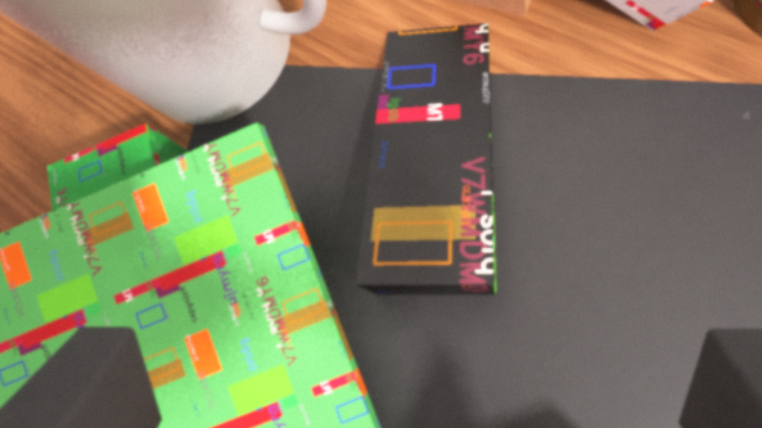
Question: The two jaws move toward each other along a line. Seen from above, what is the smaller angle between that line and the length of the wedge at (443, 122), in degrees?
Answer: about 89 deg

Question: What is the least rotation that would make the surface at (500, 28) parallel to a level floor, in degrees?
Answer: about 0 deg

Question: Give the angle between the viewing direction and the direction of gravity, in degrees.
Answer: about 20 deg

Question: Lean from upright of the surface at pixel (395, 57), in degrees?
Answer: about 76 deg

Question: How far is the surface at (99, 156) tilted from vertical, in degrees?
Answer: about 90 deg

